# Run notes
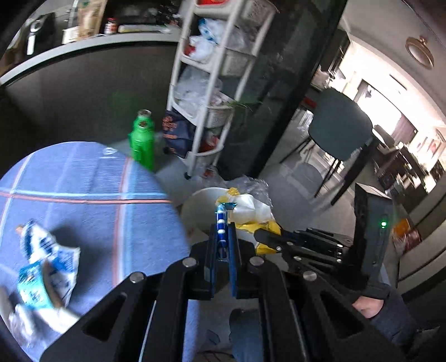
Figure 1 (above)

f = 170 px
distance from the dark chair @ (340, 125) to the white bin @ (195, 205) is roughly 119 cm
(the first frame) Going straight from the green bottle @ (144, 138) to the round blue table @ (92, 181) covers 60 cm.
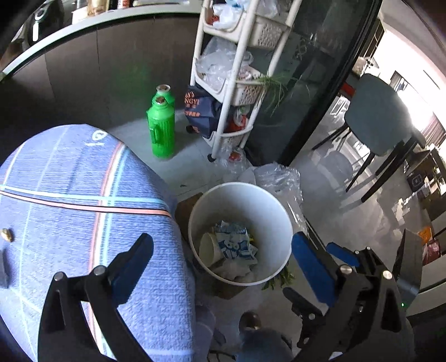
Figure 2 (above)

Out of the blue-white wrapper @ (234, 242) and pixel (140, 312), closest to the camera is pixel (140, 312).
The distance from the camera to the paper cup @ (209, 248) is 39 cm.
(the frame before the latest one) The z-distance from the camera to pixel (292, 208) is 122 cm.
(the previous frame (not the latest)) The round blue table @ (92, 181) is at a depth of 25 cm.
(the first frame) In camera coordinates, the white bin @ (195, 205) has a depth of 44 cm.
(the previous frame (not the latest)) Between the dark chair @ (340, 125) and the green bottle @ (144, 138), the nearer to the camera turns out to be the green bottle.
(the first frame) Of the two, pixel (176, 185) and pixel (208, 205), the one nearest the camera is pixel (208, 205).
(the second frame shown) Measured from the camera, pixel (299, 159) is 121 cm away.
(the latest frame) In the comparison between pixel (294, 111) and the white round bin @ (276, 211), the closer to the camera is the white round bin @ (276, 211).
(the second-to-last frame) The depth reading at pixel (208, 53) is 56 cm.
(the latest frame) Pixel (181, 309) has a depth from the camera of 13 cm.
